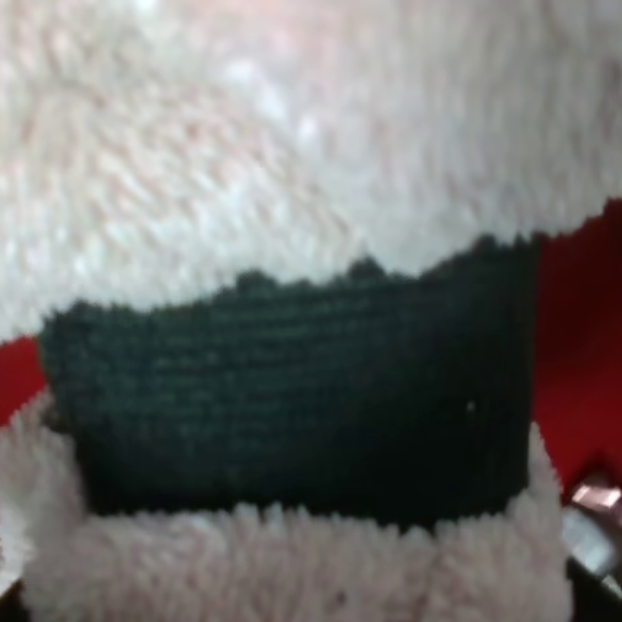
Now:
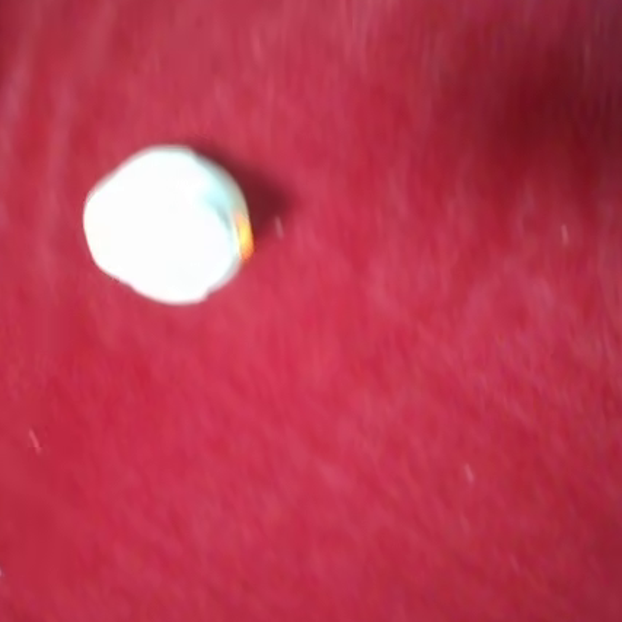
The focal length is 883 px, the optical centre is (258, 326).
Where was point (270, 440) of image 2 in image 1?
out of view
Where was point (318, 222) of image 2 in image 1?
out of view
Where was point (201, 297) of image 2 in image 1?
out of view
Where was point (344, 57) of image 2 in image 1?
out of view
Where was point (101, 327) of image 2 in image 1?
out of view
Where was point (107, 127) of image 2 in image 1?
out of view
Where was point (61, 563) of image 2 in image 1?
out of view
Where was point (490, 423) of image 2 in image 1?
out of view
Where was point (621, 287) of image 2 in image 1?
out of view
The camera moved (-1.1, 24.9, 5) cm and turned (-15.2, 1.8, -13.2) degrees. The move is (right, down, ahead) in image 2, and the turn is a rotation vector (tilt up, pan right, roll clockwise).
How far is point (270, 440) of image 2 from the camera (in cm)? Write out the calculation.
In image 1: out of view, so can't triangulate
Estimated depth ~ 32.2 cm
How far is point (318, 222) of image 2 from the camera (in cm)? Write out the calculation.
In image 1: out of view, so can't triangulate
Estimated depth ~ 29.4 cm
